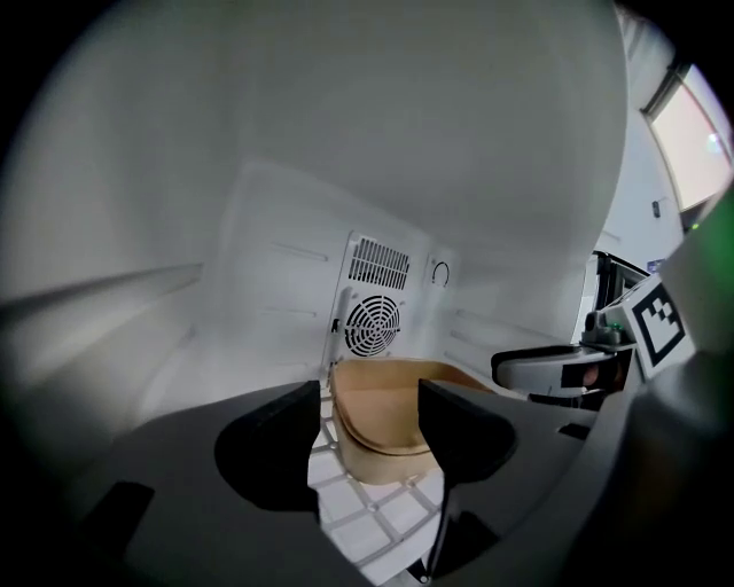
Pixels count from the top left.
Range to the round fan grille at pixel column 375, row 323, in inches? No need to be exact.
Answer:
Approximately 8 inches.
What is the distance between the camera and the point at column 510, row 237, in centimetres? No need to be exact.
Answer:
Approximately 17 centimetres.
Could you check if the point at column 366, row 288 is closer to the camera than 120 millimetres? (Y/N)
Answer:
N.
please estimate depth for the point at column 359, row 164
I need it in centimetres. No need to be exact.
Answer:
Approximately 11 centimetres.
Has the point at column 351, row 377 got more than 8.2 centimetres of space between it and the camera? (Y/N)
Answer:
Y.
